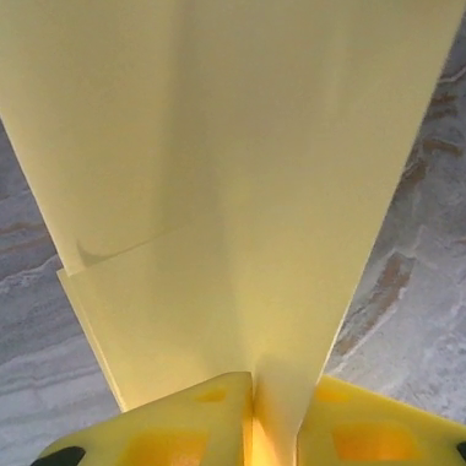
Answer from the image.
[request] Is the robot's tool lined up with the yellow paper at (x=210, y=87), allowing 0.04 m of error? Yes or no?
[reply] no
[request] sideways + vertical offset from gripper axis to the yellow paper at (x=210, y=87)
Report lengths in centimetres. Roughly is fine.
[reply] 1 to the left; 5 up
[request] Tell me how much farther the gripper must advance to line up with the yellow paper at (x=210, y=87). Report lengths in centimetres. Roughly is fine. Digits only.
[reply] 3
